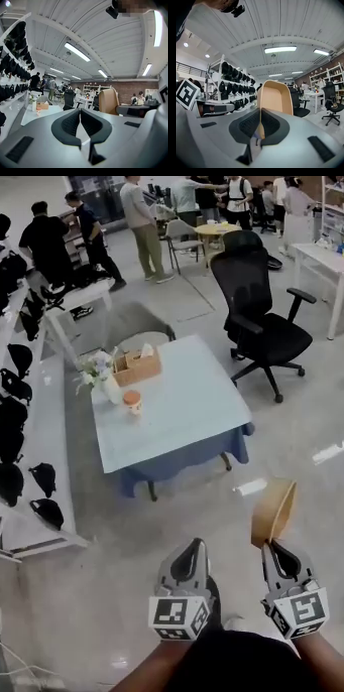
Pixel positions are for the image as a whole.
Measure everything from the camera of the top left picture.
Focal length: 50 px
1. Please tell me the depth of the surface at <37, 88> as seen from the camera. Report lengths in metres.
From the viewpoint of this photo, the surface at <37, 88> is 1.63 m away.
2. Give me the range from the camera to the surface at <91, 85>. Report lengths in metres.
The estimated depth of the surface at <91, 85> from the camera is 5.30 m.
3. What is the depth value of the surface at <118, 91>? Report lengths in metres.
The depth at the surface at <118, 91> is 3.83 m.
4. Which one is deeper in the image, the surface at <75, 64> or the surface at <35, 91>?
Between the surface at <35, 91> and the surface at <75, 64>, the one lying at greater depth is the surface at <75, 64>.
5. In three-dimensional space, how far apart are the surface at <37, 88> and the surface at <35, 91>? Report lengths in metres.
A string stretched from the surface at <37, 88> to the surface at <35, 91> would measure 0.18 m.
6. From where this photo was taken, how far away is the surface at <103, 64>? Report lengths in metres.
The range from the camera to the surface at <103, 64> is 2.62 m.
